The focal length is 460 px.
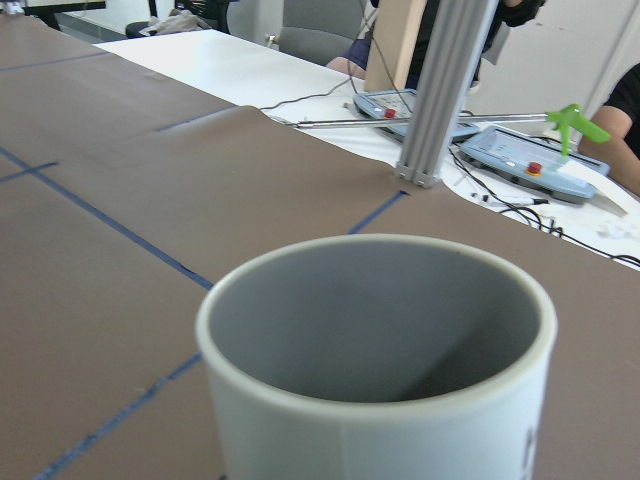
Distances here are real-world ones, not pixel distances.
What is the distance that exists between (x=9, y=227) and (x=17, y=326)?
0.17 meters

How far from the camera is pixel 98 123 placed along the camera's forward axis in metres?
0.77

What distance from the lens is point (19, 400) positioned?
358mm

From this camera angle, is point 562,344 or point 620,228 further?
point 620,228

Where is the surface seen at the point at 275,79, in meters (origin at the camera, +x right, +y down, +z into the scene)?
(-0.137, -0.473, 1.376)

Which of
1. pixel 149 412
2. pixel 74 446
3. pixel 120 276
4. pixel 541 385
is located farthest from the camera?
pixel 120 276

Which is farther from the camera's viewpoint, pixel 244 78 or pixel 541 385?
pixel 244 78

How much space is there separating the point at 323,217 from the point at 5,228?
14.81 inches

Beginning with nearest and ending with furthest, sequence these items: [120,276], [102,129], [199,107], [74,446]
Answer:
[74,446]
[120,276]
[102,129]
[199,107]

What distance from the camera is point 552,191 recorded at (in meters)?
0.97

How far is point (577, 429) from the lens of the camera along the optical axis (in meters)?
0.41

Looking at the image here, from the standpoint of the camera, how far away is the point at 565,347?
485 millimetres

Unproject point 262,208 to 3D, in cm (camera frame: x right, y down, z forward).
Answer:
(-8.0, -4.1, 62.6)

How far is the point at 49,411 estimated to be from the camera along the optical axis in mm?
354

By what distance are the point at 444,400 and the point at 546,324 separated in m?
0.05

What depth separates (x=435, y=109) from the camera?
0.65 metres

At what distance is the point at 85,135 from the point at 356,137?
1.905 feet

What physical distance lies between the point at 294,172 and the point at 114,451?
0.47 metres

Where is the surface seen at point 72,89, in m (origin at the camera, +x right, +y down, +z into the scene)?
(-0.473, -0.283, 0.876)

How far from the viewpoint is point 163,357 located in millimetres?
409

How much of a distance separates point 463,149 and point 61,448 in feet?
3.15

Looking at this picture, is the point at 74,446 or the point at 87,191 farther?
the point at 87,191

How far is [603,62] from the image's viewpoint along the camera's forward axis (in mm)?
2108
